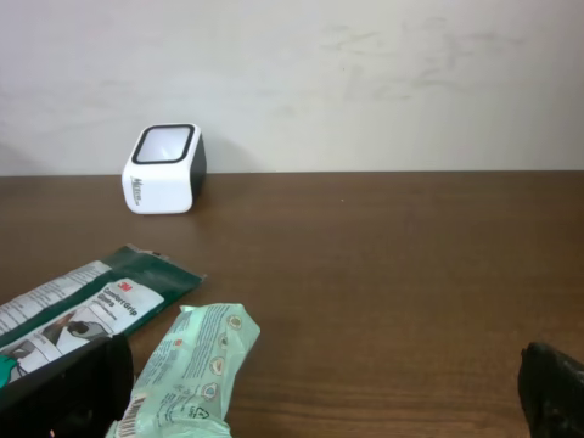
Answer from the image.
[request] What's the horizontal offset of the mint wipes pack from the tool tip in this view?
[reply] left 83 millimetres
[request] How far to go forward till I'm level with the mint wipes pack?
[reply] around 126 millimetres
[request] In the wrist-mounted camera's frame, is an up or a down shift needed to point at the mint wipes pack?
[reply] down
